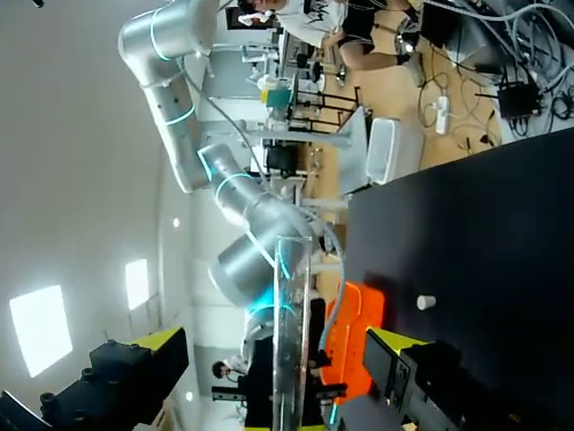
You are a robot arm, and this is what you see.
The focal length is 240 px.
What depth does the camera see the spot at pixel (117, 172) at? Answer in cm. 233.6
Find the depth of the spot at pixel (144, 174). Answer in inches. 120.9
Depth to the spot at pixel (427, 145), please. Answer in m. 1.343
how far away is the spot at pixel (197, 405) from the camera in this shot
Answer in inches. 174.9
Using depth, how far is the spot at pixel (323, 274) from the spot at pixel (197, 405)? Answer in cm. 482.1
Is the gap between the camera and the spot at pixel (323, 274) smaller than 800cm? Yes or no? yes
